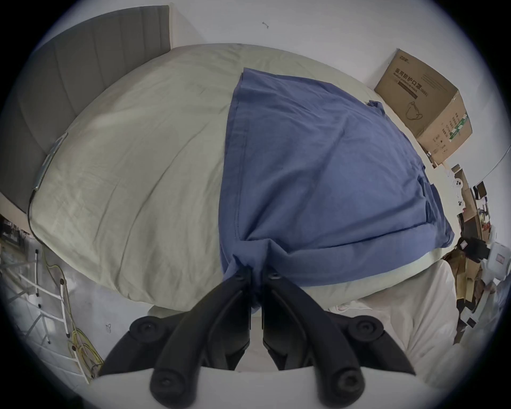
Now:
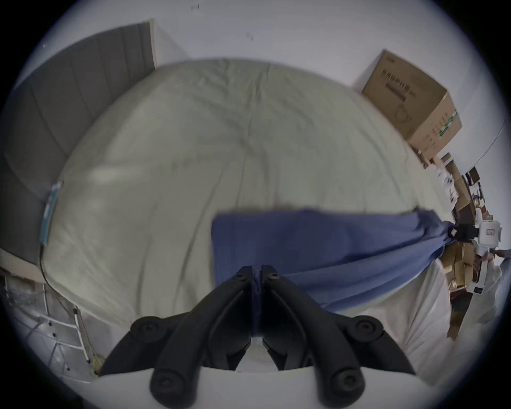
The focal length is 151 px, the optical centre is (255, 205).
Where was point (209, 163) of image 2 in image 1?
[208, 106]
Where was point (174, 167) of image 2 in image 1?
[172, 108]
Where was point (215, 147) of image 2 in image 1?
[216, 96]
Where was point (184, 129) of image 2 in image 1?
[189, 85]
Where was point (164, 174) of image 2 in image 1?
[161, 113]
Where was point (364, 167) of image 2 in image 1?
[373, 140]
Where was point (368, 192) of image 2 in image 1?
[377, 161]
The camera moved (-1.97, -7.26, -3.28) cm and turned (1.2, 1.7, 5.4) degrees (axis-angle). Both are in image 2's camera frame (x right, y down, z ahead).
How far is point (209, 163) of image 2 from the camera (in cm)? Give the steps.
Same point in image 1: (208, 106)
Lens distortion: too large to triangulate
Depth: about 22.4 cm
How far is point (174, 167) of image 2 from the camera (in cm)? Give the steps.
Same point in image 1: (172, 108)
Lens distortion: too large to triangulate
Depth: about 21.2 cm
